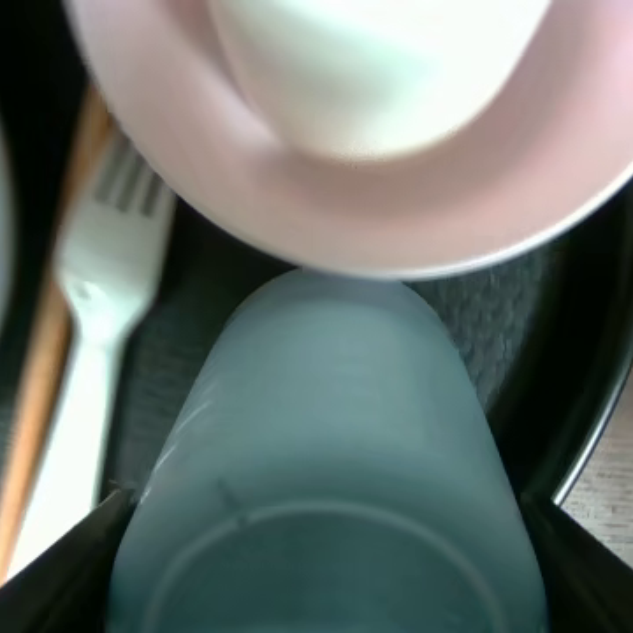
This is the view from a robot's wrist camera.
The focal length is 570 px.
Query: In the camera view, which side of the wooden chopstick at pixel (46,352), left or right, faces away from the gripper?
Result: left
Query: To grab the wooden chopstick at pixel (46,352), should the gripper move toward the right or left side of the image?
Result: left
